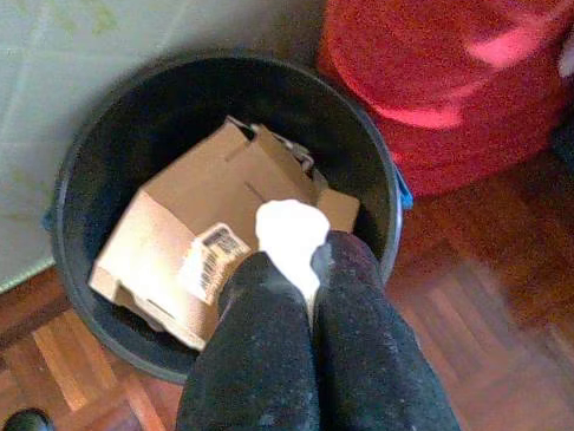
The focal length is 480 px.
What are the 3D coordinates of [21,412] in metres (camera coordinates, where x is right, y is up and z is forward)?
(-0.337, -0.251, 0.576)

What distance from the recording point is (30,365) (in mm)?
605

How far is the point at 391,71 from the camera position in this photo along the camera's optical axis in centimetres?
33.8

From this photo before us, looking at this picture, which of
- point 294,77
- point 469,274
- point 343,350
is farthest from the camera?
point 469,274

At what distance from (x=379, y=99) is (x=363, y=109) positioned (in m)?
0.01

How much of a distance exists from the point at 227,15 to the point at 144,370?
11.45 inches

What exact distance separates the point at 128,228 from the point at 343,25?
0.24 metres

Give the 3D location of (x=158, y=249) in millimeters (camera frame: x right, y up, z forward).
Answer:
(-120, -32, 434)

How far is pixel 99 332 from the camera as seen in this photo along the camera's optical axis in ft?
1.10

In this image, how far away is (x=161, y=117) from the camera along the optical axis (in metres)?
0.43

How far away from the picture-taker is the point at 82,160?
14.92 inches

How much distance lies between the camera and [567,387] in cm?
60.6

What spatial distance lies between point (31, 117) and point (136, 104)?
82mm

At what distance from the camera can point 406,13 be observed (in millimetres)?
282

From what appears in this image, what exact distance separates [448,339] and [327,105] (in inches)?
15.72

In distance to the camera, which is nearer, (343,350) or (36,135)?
(343,350)

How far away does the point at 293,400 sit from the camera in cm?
5.4

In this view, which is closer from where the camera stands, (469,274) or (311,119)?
(311,119)

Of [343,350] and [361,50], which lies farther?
[361,50]

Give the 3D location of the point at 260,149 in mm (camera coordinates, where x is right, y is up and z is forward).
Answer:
(-26, 61, 441)

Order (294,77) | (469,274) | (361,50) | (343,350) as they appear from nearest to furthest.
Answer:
(343,350) < (361,50) < (294,77) < (469,274)

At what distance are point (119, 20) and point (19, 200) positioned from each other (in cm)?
21.2

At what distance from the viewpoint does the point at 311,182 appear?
481mm
